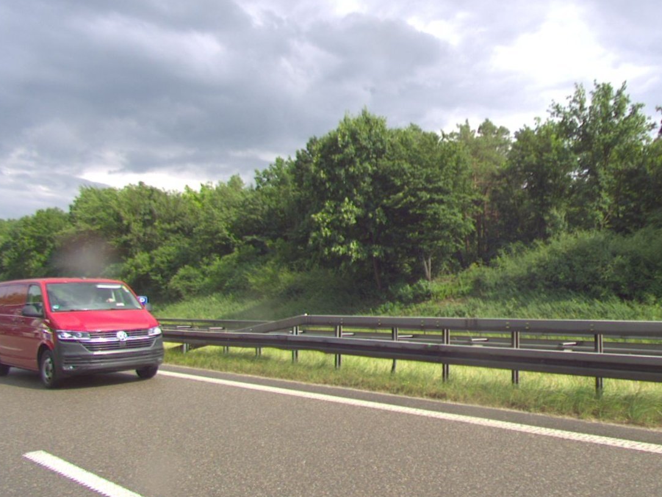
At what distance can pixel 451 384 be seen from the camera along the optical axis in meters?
9.11

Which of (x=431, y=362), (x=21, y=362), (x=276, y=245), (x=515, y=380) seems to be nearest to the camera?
(x=515, y=380)

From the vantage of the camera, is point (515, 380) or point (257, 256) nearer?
point (515, 380)

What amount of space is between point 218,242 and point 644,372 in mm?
68775

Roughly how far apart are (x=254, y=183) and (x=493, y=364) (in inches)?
2741

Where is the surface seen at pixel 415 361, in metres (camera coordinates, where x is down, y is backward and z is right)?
(1.80, -9.84, 1.38)

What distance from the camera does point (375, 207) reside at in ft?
148

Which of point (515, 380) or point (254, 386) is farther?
point (254, 386)

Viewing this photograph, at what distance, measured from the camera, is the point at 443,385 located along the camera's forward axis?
8.85m

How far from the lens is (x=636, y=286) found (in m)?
31.6

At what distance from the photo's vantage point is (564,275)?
115ft

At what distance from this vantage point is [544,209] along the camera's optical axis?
4685cm

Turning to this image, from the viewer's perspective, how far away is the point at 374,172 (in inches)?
1795

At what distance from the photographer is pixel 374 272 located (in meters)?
54.1

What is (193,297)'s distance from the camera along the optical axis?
69.8 metres

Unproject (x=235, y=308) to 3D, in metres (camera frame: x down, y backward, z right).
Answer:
(5.59, -59.49, -8.85)

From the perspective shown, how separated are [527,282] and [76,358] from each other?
30662 mm

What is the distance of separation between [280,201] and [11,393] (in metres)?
62.1

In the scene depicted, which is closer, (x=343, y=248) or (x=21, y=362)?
(x=21, y=362)

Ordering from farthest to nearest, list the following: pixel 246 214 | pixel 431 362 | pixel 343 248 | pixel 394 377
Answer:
pixel 246 214
pixel 343 248
pixel 394 377
pixel 431 362

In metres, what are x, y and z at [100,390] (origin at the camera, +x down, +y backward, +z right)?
(2.39, -11.03, -3.90)

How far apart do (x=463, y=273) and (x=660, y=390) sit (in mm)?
44358

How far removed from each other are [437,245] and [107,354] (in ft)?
110
